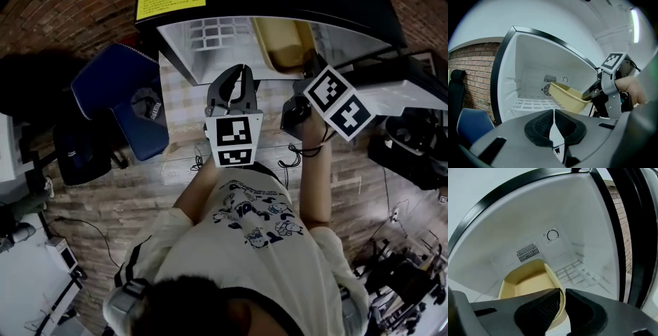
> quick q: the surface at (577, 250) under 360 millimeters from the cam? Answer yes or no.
Yes
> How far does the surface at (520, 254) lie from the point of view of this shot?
293 millimeters
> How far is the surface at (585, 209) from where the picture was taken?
104 millimeters
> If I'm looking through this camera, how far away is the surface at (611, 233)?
84 millimeters
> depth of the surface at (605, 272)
127 millimeters
